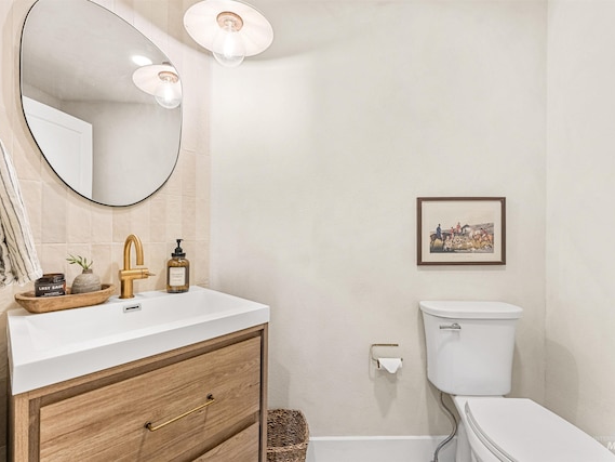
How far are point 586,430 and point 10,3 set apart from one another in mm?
2738

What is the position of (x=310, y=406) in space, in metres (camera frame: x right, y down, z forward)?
(0.01, 0.89, 1.64)

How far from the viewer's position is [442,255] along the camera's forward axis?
1.64m

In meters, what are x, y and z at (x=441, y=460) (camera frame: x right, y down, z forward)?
(0.68, 1.16, 1.64)

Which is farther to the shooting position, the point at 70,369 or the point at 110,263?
the point at 110,263

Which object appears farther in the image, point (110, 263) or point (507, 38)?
point (507, 38)

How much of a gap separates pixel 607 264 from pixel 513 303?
17.2 inches

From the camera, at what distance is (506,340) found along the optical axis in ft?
4.82

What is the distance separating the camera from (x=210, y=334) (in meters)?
0.99

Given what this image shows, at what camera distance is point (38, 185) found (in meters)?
1.10

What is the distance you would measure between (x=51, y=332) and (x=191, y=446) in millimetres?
569

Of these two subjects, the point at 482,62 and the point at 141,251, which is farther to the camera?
the point at 482,62

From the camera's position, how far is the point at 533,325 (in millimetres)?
1666

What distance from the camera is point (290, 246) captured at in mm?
1649

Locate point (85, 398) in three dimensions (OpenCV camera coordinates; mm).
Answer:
(-526, 397, 746)

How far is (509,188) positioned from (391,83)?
0.81 metres

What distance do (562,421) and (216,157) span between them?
183 cm

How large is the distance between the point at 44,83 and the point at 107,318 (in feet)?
2.84

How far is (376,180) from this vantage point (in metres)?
1.65

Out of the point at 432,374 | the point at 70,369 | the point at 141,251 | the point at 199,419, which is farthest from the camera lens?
the point at 432,374

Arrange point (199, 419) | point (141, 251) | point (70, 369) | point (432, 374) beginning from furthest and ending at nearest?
point (432, 374) → point (141, 251) → point (199, 419) → point (70, 369)

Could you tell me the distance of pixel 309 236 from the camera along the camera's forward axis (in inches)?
64.9

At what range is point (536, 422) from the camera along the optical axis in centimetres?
119
